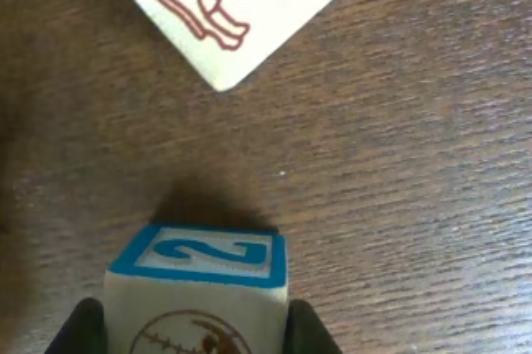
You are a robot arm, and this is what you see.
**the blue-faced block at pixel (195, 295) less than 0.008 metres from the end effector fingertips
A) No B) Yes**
A

